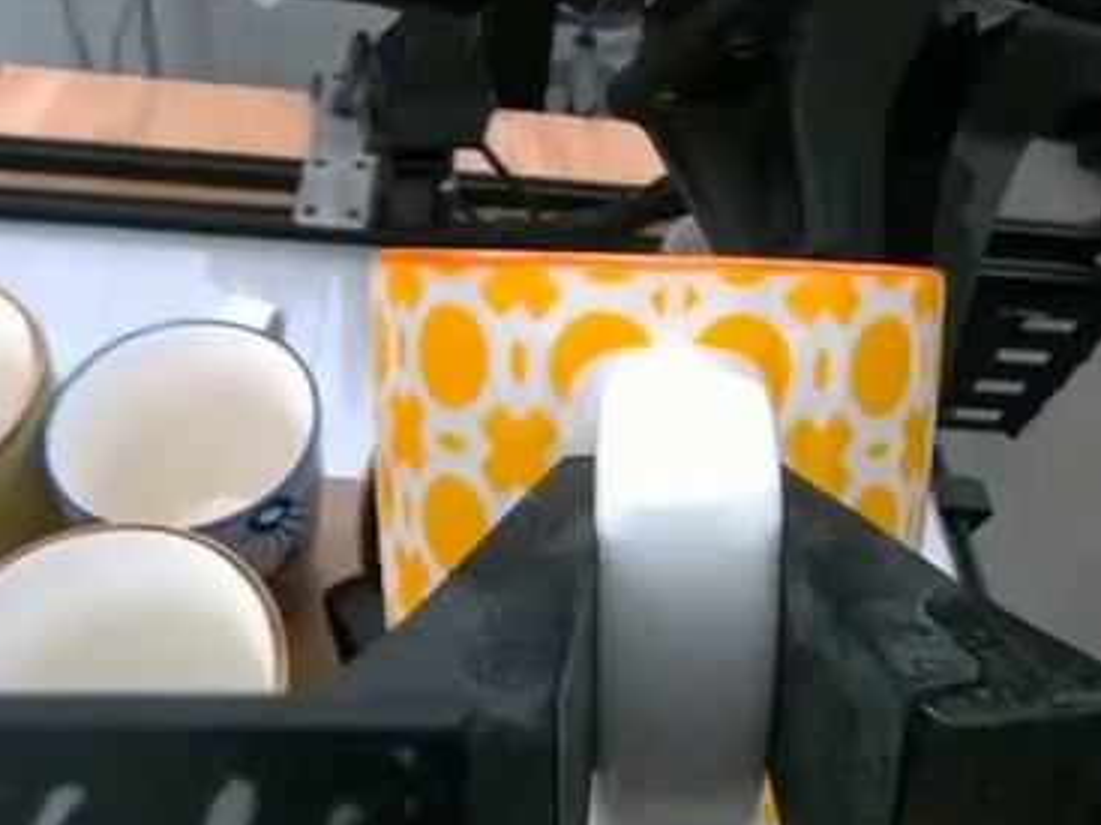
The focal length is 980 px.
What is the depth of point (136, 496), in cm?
29.0
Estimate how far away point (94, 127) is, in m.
0.779
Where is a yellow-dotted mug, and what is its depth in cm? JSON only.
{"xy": [502, 325], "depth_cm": 11.3}
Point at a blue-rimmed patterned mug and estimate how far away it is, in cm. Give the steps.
Location: (184, 421)
Opposite edges: (67, 381), (320, 458)
Size in the image = √((320 - 67)² + (458 - 381)²) = 264 px
Physical size ≈ 8.5 cm
Depth = focal length × physical size / size in the image = 980 × 8.5 / 264 = 31.6 cm
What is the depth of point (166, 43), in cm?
158.2
